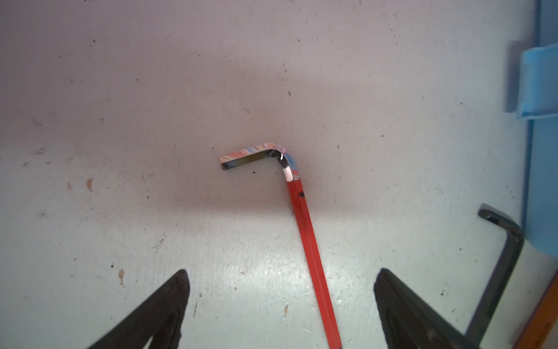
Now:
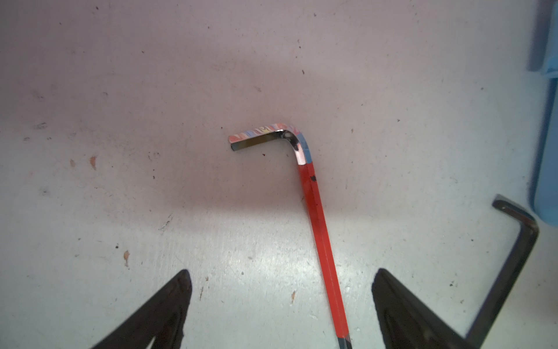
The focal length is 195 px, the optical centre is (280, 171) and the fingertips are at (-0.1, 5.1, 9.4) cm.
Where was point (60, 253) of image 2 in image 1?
[57, 274]
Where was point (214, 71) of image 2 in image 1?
[205, 95]
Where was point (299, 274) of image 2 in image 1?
[291, 287]
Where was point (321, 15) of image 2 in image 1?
[305, 40]
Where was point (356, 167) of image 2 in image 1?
[343, 182]
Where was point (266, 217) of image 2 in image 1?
[257, 233]
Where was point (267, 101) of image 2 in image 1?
[255, 122]
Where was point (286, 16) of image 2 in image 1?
[272, 42]
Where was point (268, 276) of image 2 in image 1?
[260, 290]
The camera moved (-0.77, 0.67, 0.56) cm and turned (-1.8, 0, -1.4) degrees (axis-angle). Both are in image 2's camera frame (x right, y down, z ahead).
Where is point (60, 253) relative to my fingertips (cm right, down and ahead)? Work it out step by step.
In image 1: (57, 274)
Lens distortion: small
Without the rotation = (57, 274) rotated by (1.8, 0, 1.4) degrees = (58, 261)
Disparity in y = 261 − 253 = 8 px, too small to triangulate
Depth by eye ≈ 13.1 cm
Right of the camera ≈ -14.8 cm
Down from the camera ≈ 5.2 cm
From the fingertips = (right, down, depth) − fingertips = (-14.8, 5.2, 13.1) − (-0.1, 5.1, 9.4) = (-14.7, 0.1, 3.7) cm
Between the fingers? no
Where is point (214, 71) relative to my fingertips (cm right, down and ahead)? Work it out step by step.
In image 1: (205, 95)
Lens distortion: small
Without the rotation = (205, 95) rotated by (1.8, 0, 1.4) degrees = (206, 86)
Disparity in y = 86 − 71 = 15 px
Pixels from centre = 86 − 171 = -85 px
Depth = (focal length × move down − pixels from centre × move ahead) ÷ disparity = (195 × 0.67 − (-85) × 0.56) ÷ 15 = (130.65 − (-47.6)) ÷ 15 = 178.25 ÷ 15 = 11.9 cm
Right of the camera ≈ -4.0 cm
Down from the camera ≈ -5.7 cm
From the fingertips = (right, down, depth) − fingertips = (-4.0, -5.7, 11.9) − (-0.1, 5.1, 9.4) = (-3.9, -10.8, 2.5) cm
Between the fingers? no
